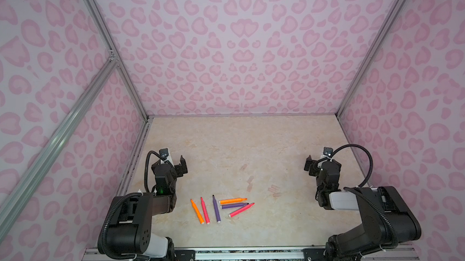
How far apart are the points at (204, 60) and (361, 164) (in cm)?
96.6
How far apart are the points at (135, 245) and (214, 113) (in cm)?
90.7
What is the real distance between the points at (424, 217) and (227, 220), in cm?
72.6
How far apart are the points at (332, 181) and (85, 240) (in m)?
0.952
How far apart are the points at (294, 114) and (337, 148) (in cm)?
51.3
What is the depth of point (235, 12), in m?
0.845
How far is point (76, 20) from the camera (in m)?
0.737
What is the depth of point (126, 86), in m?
1.063
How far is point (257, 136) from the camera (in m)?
1.133
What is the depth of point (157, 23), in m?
0.865
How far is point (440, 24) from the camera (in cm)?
67.2
